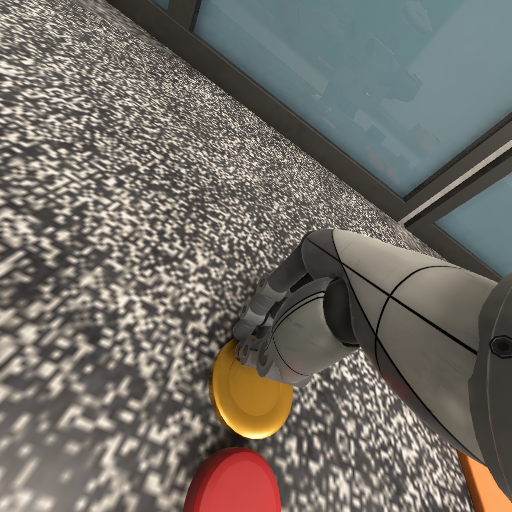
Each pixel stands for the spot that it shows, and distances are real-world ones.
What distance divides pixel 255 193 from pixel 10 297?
0.912ft

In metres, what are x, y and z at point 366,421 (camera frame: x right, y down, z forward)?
(0.102, 0.153, 0.213)

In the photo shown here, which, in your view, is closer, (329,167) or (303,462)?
(303,462)

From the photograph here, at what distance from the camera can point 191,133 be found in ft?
1.142

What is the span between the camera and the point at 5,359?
0.398ft

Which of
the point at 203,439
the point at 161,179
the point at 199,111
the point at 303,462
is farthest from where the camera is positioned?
the point at 199,111

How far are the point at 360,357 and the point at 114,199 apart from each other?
30.0 cm

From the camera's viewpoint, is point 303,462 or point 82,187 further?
point 82,187

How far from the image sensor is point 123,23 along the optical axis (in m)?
0.457

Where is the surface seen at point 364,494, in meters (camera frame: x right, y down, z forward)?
(0.082, 0.181, 0.175)

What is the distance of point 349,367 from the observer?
0.240 metres

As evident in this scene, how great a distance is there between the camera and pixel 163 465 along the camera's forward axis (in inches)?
5.06

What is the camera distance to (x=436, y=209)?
0.579 meters

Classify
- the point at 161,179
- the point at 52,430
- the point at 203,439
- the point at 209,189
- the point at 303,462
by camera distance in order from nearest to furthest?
the point at 52,430 → the point at 203,439 → the point at 303,462 → the point at 161,179 → the point at 209,189

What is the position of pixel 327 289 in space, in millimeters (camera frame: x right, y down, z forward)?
(27, 13, 88)

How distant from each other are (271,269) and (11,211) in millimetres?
222

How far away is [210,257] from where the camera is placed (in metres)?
0.230

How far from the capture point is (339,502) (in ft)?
0.534

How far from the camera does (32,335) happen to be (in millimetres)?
132

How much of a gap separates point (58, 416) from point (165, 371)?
0.180ft

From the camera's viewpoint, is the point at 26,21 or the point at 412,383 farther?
the point at 26,21

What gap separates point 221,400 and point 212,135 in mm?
373

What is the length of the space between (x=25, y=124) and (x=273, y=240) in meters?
0.268
